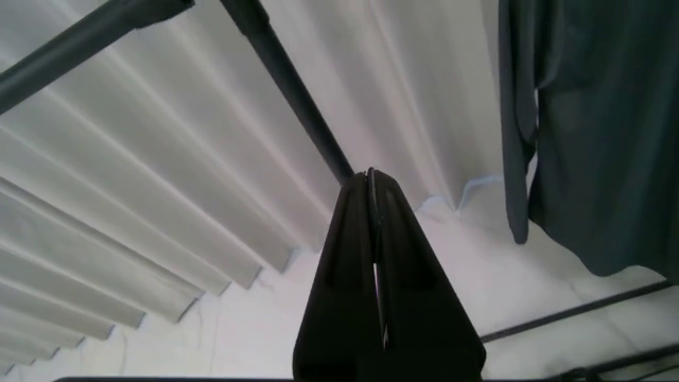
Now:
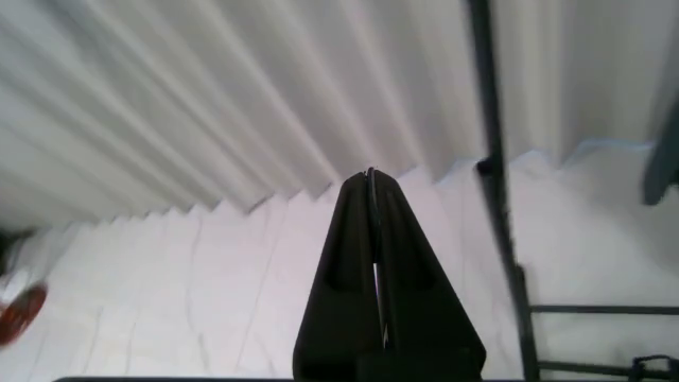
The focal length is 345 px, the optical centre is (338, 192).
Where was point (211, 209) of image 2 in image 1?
[135, 327]
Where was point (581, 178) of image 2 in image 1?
[475, 214]
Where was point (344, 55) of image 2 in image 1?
[245, 152]
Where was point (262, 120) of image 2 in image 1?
[177, 224]
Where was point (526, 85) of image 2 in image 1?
[409, 148]
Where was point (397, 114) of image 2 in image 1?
[307, 192]
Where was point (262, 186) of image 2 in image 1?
[190, 289]
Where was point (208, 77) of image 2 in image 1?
[111, 195]
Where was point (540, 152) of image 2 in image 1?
[438, 197]
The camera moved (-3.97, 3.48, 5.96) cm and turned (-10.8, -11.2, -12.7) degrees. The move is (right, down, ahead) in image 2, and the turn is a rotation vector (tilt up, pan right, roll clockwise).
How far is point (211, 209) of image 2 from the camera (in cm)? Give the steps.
Same point in image 1: (135, 327)
Lens distortion: small
Corrected for the turn = (135, 327) rotated by (10.8, 11.2, 12.7) degrees = (209, 214)
Disparity in y = 214 - 209 = 5 px, too small to triangulate
Depth: about 181.5 cm
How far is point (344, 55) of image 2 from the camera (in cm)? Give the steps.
Same point in image 1: (245, 152)
Lens distortion: small
Corrected for the turn = (245, 152) rotated by (10.8, 11.2, 12.7) degrees = (330, 74)
Disparity in y = 74 - 55 = 19 px
Pixels from centre = 74 - 192 = -118 px
Depth = (focal length * move down - pixels from centre * move ahead) / disparity = (345 * 3.48 - (-118) * 5.96) / 19 = (1200.6 - (-703.28)) / 19 = 1903.88 / 19 = 100.2 cm
